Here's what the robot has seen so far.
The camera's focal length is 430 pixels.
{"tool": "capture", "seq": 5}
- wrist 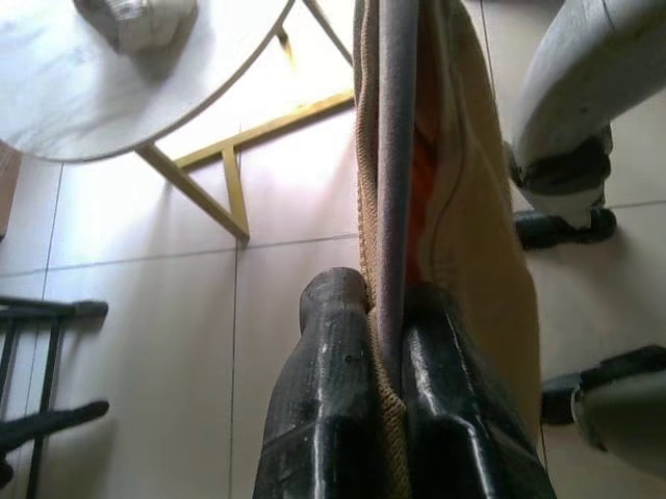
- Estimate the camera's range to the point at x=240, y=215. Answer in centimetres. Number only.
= 90
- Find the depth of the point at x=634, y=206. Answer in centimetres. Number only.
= 69
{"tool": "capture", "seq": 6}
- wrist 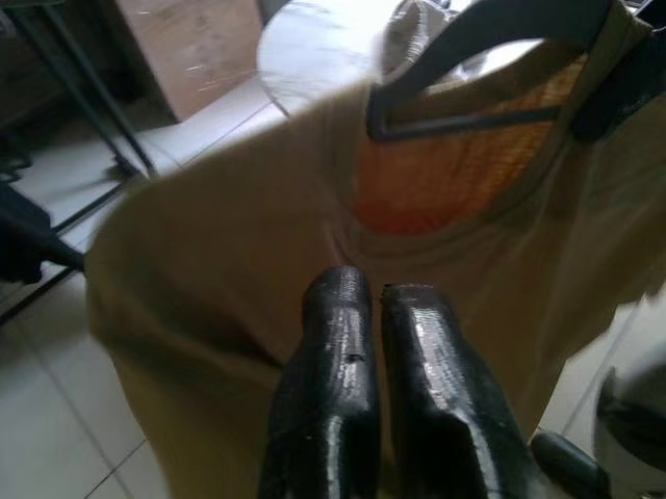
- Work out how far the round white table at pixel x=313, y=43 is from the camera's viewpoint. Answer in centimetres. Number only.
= 62
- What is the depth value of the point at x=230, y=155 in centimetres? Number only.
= 16
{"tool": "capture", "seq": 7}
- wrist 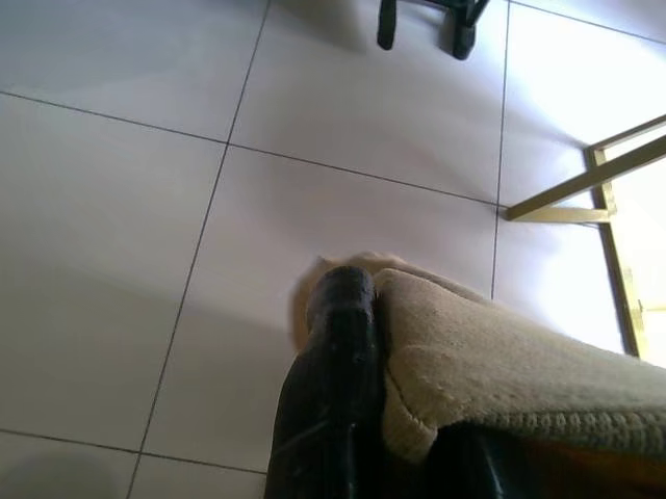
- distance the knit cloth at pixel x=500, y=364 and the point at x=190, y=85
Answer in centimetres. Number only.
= 89
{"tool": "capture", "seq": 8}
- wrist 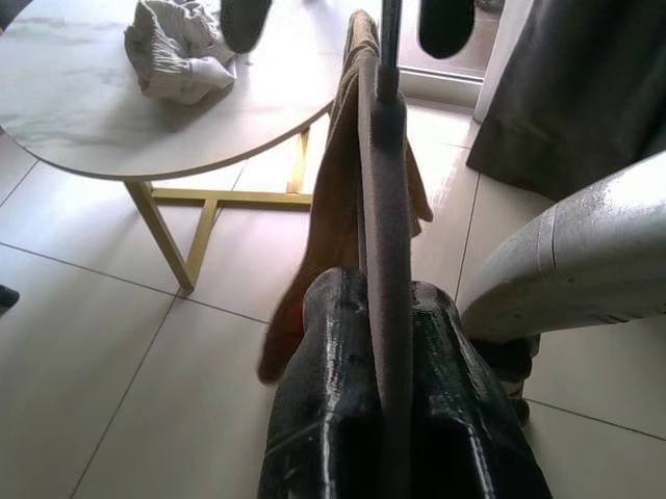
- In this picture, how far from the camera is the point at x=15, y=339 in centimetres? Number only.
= 85
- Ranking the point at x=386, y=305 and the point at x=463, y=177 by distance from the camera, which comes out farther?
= point at x=463, y=177
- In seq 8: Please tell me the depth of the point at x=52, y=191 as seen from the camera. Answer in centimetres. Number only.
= 99
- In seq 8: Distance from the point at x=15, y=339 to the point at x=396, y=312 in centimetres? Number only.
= 105
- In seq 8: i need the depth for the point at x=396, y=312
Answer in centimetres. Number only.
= 6
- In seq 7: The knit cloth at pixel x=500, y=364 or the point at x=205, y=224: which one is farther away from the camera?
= point at x=205, y=224
